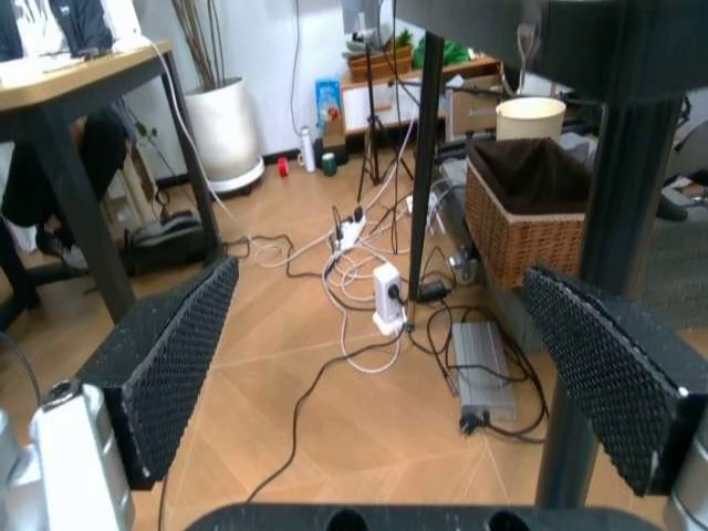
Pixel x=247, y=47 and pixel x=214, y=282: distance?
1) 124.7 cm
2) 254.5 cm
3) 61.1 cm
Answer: 2
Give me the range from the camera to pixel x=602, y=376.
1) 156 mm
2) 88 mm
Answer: 2
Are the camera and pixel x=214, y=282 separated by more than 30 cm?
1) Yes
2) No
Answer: 2
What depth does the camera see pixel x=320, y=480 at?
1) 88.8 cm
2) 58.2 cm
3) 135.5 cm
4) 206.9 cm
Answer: 1
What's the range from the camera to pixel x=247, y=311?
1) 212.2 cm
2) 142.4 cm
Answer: 2
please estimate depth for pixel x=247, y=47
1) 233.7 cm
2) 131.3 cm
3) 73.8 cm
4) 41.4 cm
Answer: 1
